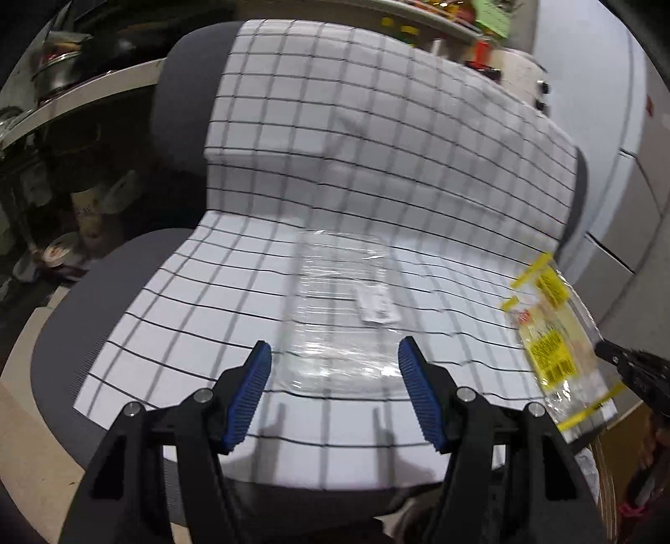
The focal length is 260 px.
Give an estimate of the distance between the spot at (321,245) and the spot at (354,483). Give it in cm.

28.7

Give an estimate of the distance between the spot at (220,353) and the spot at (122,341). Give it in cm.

9.5

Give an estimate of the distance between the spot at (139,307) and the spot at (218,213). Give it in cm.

22.0

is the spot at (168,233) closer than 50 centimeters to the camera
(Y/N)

Y

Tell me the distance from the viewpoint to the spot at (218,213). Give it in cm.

37.0

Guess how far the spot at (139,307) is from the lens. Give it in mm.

196

